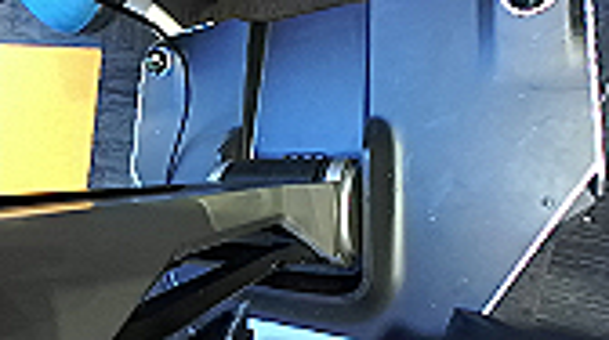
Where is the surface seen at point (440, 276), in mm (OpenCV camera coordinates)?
(169, 122, 369)

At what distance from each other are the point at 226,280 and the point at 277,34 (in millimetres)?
452

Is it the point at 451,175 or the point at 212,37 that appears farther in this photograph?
the point at 212,37

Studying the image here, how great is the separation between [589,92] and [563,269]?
0.37 m

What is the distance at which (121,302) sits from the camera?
0.435ft

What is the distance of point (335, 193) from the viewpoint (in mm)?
344

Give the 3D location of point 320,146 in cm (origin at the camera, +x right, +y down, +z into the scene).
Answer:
(3.7, -3.9, 47.1)

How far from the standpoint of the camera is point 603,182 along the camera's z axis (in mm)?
325

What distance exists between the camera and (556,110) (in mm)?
339

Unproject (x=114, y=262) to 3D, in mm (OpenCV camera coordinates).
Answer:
(-75, 37, 131)

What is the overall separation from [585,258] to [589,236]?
3.8cm

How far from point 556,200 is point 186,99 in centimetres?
53.9

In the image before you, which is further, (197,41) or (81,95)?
(81,95)

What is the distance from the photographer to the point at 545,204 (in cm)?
33.6

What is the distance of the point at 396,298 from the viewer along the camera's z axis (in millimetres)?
385

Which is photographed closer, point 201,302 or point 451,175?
point 201,302

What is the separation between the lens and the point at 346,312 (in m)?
0.41

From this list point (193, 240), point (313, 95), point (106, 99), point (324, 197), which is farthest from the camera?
point (106, 99)

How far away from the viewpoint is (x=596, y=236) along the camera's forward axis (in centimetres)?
53.3

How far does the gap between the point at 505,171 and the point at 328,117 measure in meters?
0.24

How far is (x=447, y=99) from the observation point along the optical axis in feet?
1.26

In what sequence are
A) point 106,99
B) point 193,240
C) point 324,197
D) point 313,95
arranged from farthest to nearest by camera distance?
point 106,99 → point 313,95 → point 324,197 → point 193,240

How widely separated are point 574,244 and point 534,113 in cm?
35.0
